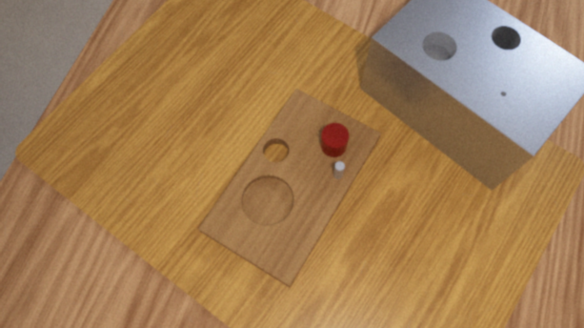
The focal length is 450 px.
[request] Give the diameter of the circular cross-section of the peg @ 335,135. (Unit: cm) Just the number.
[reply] 2.2
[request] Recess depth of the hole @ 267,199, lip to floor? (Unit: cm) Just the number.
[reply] 0.7
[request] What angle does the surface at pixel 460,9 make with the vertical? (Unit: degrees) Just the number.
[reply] 90
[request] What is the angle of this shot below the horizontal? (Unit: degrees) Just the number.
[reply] 68
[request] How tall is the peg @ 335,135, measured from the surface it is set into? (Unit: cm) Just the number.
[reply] 2.0
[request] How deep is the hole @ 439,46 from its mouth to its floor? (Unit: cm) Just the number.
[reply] 1.5
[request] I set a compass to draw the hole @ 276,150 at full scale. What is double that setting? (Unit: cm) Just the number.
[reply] 2.2
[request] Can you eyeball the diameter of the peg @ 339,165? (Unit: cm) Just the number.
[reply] 0.7
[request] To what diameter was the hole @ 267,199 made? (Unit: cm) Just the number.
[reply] 4.2
